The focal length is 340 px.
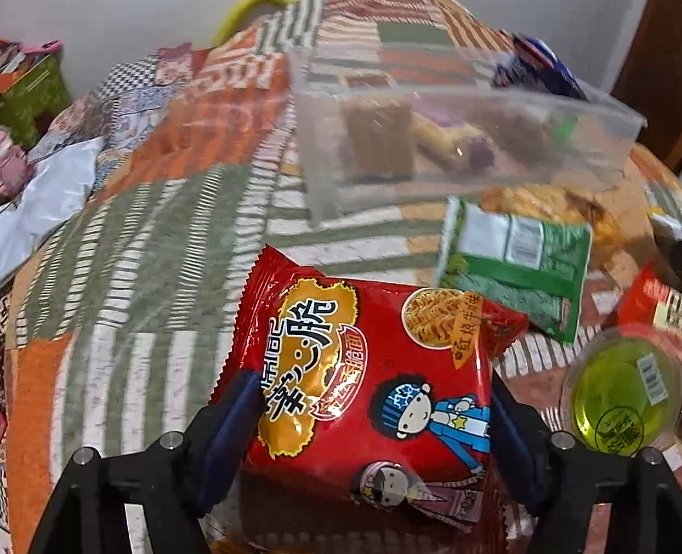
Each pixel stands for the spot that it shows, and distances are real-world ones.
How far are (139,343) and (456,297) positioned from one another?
14.6cm

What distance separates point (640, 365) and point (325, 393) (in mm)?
114

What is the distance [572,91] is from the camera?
0.643 feet

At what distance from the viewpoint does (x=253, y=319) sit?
0.12 meters

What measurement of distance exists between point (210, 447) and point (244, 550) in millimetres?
62

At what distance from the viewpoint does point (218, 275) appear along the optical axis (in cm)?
17.1

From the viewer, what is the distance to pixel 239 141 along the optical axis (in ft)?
0.82

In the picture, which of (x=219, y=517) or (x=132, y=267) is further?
(x=132, y=267)

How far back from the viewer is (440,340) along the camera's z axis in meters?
0.09

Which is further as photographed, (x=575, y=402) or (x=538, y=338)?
(x=538, y=338)

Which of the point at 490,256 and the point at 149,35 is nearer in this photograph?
the point at 490,256

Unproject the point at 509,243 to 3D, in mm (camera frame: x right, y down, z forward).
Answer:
(69, -14, 127)

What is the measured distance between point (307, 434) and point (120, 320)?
12.1cm

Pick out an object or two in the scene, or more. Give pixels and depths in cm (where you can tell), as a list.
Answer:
- clear plastic bin [478, 173]
- red noodle-snack packet [368, 370]: 9.5 cm
- green packet [522, 260]: 12.5 cm
- green jelly cup [620, 402]: 8.6 cm

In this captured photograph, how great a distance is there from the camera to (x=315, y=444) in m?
0.09

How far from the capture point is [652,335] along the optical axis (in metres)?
0.09

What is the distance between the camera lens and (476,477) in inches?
2.95

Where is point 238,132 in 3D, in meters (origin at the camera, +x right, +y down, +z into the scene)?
(-0.093, -0.129, 0.273)
